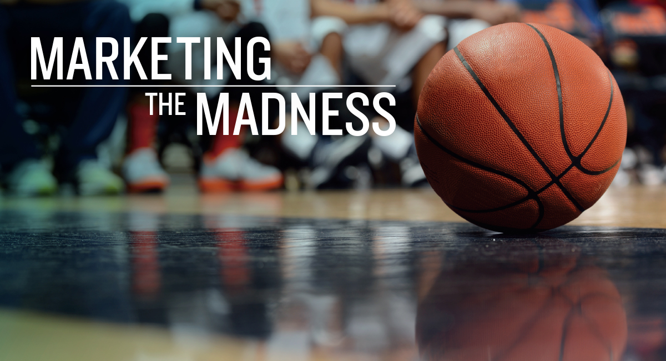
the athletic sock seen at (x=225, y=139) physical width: 0.1 m.
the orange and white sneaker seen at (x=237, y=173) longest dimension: 0.3 m.
